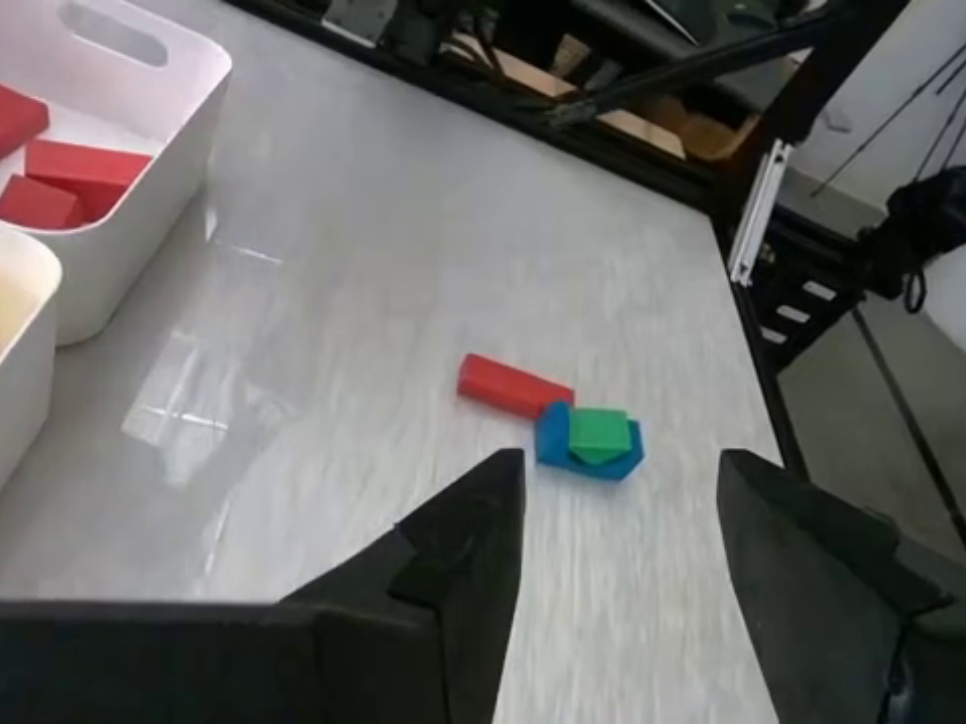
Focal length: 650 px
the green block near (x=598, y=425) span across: 3.5 centimeters
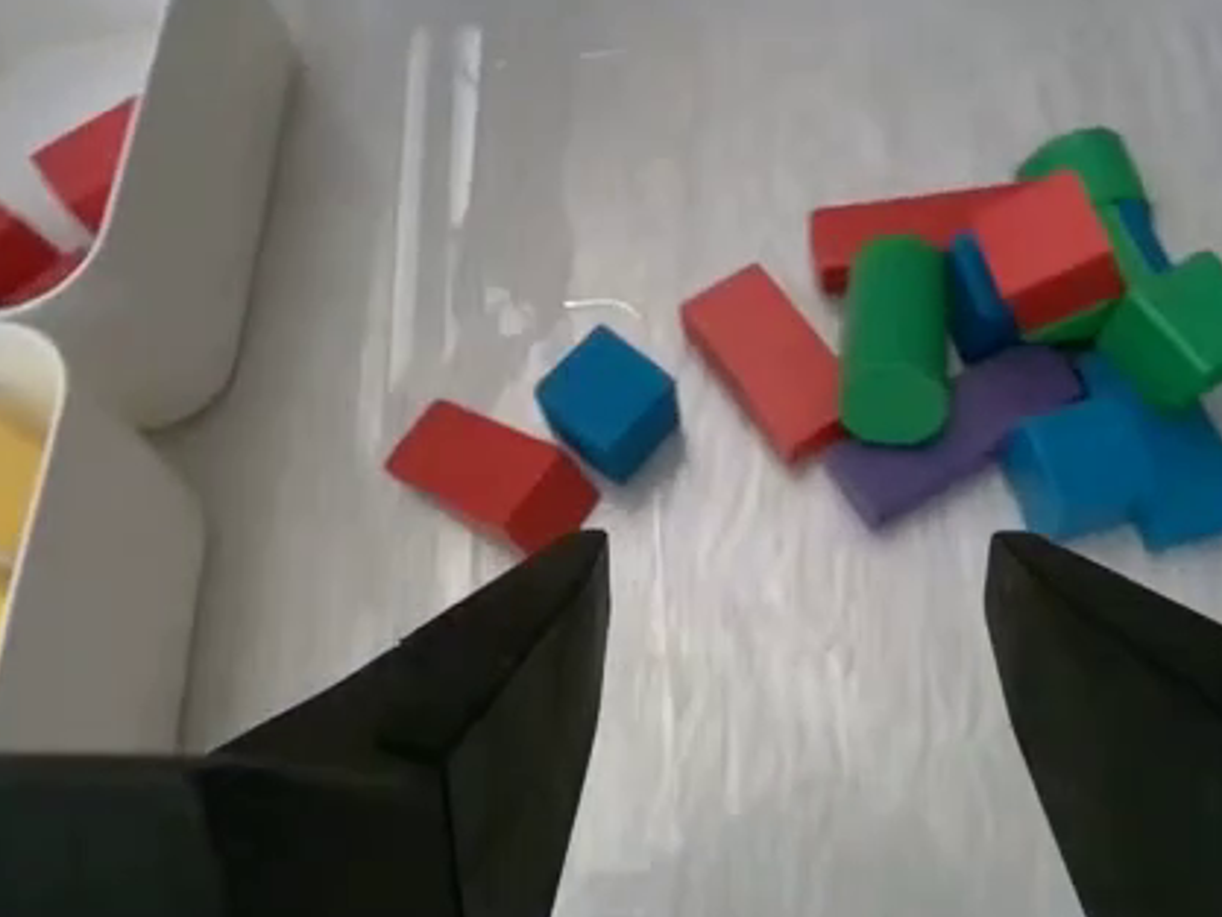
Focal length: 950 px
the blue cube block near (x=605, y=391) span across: 3.7 centimeters
